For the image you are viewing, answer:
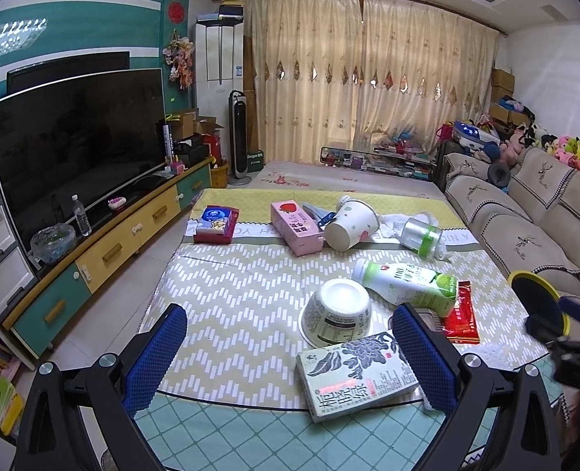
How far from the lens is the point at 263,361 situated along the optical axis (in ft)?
0.851

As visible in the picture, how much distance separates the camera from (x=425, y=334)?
8.1 cm

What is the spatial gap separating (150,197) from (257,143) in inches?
69.57

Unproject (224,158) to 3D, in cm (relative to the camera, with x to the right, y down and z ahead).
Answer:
(-69.3, -82.0, 254.7)

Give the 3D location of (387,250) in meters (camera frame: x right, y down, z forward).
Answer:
(0.180, 0.028, 0.441)

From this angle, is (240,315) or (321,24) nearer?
(240,315)

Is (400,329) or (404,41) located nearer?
(400,329)

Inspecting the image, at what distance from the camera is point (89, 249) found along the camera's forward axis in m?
1.057

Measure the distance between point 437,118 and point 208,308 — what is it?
315.7cm

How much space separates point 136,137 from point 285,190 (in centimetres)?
166.3

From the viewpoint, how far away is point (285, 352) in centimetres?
27.1

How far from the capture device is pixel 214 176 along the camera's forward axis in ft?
7.654

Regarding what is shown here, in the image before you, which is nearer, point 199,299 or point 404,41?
point 199,299

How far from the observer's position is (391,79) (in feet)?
7.607

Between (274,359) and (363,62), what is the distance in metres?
3.061

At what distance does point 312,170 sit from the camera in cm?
249.7

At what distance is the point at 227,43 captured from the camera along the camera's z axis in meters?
2.012

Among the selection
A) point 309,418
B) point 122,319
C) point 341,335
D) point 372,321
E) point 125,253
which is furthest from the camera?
point 125,253

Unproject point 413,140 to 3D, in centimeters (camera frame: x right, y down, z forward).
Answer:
(147.4, -113.2, 260.6)

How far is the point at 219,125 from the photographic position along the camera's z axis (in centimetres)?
222.3

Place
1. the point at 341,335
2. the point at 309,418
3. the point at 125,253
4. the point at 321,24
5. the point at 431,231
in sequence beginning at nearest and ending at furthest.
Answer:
the point at 309,418 < the point at 341,335 < the point at 431,231 < the point at 125,253 < the point at 321,24

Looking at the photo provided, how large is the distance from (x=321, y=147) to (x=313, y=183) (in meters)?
0.979

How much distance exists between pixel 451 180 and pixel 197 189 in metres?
2.297
